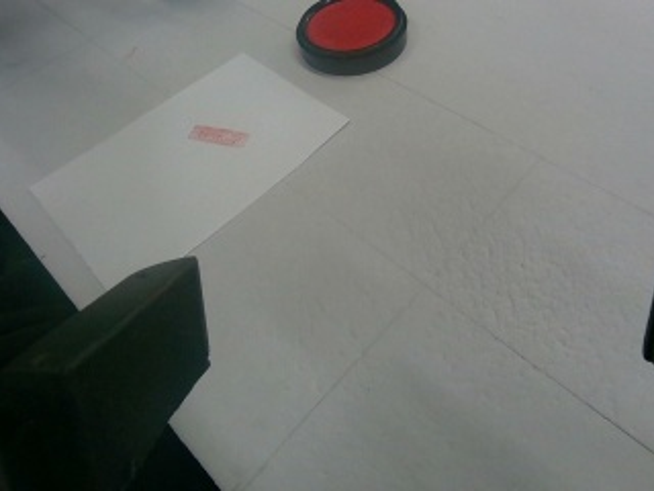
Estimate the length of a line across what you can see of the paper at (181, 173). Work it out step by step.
Actual size ≈ 14.6 cm
Endpoints: (72, 243), (307, 94)
Size in the image = √((307 − 72)² + (243 − 94)²) = 278 px
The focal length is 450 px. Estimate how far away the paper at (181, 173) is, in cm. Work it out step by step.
Depth = focal length × actual size / size in the image = 450 × 14.6 / 278 = 23.6 cm
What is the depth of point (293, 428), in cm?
16.6
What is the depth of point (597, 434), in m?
0.15
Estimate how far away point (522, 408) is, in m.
0.16
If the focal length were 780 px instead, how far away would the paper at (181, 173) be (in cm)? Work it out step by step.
Depth = focal length × actual size / size in the image = 780 × 14.6 / 278 = 41.0 cm
